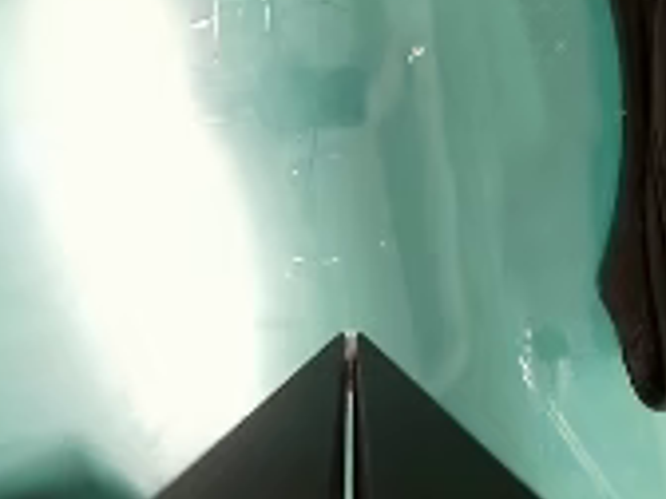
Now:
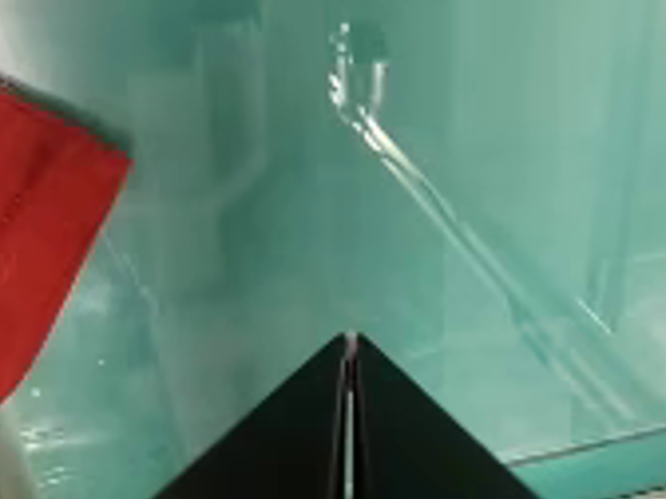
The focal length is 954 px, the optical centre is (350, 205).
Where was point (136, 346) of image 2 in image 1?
out of view
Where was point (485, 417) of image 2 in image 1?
out of view
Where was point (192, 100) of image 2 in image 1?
out of view
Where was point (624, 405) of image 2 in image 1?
out of view
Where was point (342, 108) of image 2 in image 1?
out of view
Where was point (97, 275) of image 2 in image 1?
out of view
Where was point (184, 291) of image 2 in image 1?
out of view
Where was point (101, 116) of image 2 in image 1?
out of view
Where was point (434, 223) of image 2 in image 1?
out of view
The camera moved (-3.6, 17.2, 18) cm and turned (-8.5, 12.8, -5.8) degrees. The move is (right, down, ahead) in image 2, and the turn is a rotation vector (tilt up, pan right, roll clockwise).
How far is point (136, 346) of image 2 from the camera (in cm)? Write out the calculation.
Match in image 1: out of view, so can't triangulate
Depth ≈ 30.0 cm
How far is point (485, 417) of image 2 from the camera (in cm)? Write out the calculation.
Match in image 1: out of view, so can't triangulate
Depth ≈ 34.9 cm
